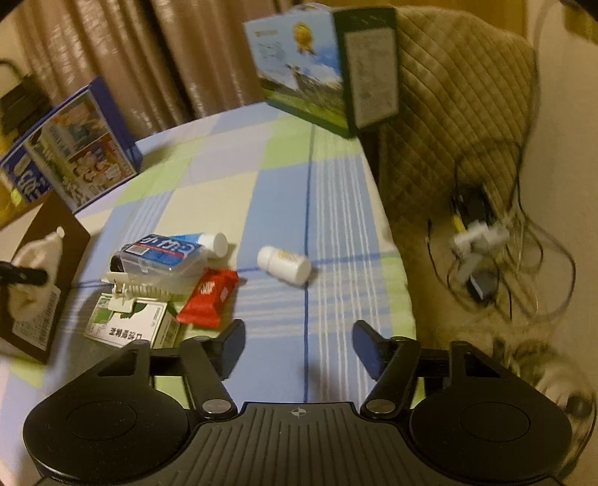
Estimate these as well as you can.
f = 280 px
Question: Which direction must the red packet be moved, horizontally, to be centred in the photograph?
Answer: Right

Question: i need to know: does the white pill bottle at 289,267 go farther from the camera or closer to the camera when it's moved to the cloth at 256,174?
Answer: Farther

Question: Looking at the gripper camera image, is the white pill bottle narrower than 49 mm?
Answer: Yes

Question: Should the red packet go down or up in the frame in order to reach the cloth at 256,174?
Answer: Up

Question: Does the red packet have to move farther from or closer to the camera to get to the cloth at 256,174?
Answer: Farther

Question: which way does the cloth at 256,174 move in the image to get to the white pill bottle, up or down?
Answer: Down

